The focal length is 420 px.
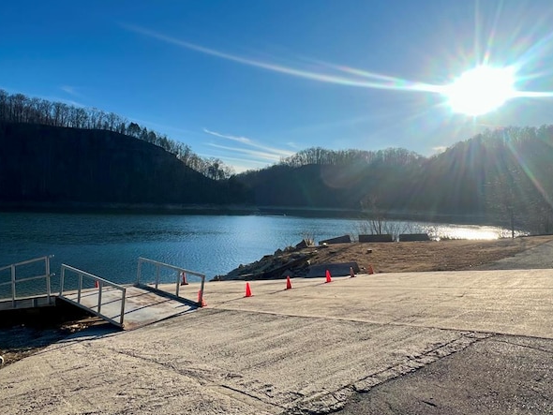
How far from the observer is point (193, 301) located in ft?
33.8

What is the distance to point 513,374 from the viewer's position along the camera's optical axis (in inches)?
156

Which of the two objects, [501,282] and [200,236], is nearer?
[501,282]

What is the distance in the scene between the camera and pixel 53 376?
5557mm

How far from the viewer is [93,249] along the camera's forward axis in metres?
36.9

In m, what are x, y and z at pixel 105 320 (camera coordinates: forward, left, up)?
(9.44, 3.87, -2.57)

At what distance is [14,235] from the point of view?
144 ft

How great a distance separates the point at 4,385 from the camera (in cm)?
536

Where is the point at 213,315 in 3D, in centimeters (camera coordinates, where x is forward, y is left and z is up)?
(873, 132, -225)

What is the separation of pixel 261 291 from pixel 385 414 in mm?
9143

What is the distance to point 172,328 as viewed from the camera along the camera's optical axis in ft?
26.2

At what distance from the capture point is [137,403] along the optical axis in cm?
413

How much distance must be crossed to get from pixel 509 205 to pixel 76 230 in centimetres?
4831

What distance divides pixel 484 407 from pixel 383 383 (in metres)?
0.89

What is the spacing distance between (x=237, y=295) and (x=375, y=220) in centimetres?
3573

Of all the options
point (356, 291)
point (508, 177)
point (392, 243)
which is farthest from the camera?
point (508, 177)

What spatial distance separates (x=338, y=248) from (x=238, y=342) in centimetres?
1912

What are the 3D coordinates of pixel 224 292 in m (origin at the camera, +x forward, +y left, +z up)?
(12.69, 1.58, -2.60)

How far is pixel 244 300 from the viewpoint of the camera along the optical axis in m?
10.6

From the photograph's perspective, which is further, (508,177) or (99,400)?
(508,177)

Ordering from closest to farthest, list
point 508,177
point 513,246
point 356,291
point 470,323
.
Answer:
point 470,323
point 356,291
point 513,246
point 508,177

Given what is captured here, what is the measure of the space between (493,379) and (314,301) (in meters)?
5.65

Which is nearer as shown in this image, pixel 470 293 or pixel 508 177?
pixel 470 293
